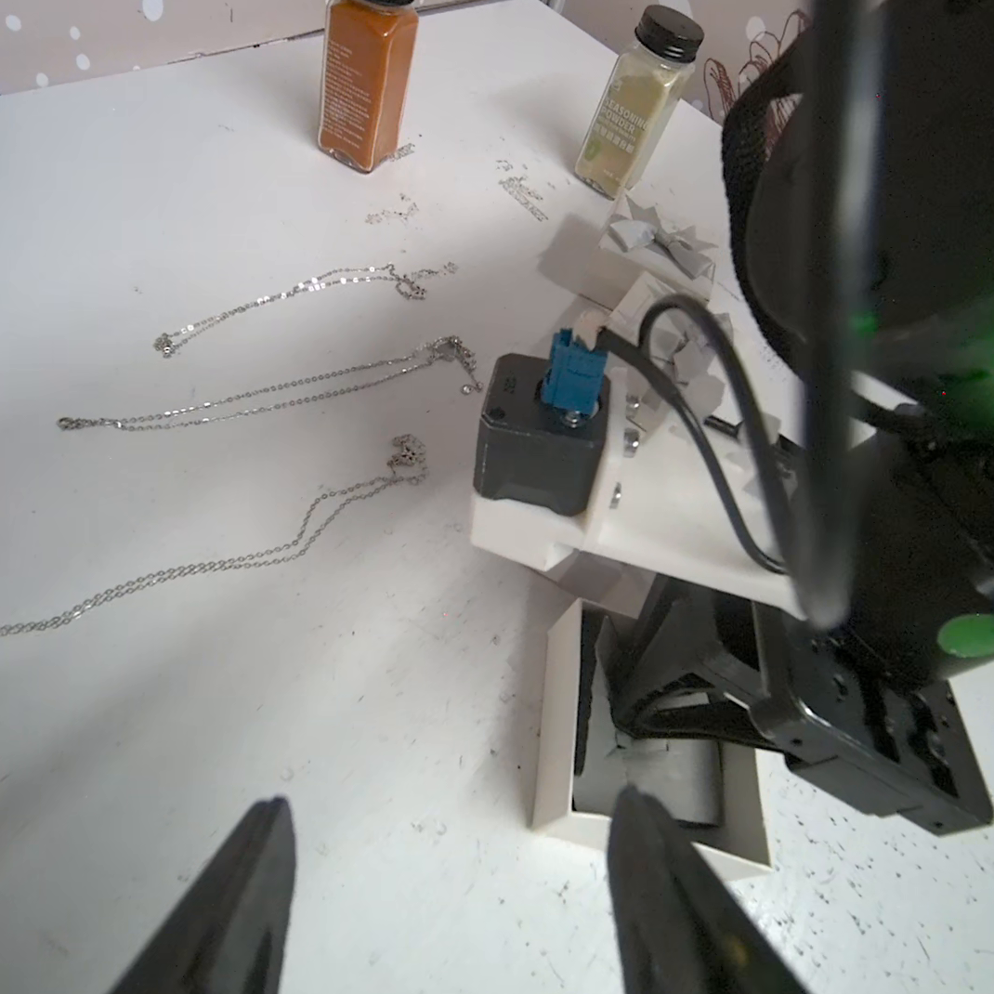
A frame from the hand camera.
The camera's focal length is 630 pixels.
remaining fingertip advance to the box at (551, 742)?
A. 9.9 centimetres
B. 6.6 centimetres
A
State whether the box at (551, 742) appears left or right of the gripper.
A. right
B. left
A
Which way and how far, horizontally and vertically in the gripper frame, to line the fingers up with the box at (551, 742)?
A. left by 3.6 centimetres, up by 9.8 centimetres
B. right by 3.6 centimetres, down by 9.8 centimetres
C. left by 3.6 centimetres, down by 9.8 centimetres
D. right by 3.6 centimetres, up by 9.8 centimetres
B
